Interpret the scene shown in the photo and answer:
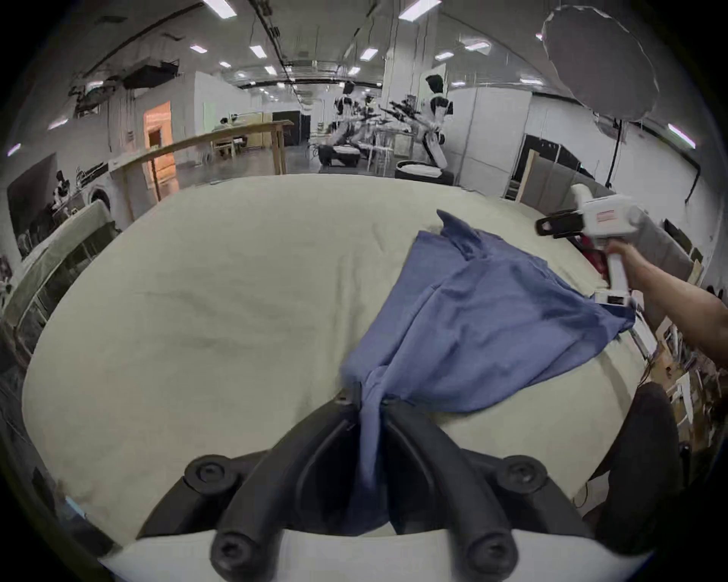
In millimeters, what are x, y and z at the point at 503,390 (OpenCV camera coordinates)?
(128, 91, 158)

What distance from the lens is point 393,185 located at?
788mm

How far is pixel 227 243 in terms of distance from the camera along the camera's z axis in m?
0.363

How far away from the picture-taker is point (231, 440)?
132 millimetres

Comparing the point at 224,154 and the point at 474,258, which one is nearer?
the point at 474,258

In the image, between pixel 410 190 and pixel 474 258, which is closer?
pixel 474 258

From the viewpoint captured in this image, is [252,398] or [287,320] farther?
[287,320]

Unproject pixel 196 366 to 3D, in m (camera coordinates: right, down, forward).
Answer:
(-0.179, 0.080, 0.175)

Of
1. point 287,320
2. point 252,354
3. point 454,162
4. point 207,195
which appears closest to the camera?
point 252,354

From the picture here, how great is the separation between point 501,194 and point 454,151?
122.3 centimetres

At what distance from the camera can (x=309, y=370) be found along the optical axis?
0.650 ft

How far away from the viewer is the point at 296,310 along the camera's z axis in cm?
25.4

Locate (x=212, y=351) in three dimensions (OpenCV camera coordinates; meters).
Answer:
(-0.167, 0.066, 0.193)

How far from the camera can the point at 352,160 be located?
124.58 inches

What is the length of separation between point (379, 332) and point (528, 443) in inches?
8.29

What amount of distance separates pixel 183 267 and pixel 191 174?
5801mm

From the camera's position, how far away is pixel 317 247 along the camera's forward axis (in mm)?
368

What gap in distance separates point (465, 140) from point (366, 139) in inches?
87.69

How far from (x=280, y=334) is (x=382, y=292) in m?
0.145

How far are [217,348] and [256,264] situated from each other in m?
0.162

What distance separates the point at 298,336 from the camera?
226 millimetres

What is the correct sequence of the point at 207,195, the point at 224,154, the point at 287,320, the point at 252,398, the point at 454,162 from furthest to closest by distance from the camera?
the point at 224,154 → the point at 454,162 → the point at 207,195 → the point at 287,320 → the point at 252,398

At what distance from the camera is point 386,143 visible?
10.563 feet
